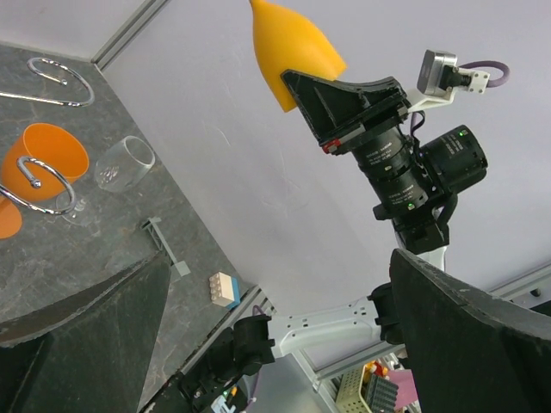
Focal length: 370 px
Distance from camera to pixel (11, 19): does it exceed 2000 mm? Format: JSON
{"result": false}

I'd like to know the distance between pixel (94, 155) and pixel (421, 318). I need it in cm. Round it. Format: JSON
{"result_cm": 79}

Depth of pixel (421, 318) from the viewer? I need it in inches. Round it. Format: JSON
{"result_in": 4}

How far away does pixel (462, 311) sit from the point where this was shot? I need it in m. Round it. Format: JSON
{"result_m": 0.09}

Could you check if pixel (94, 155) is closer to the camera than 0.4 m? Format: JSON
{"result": false}

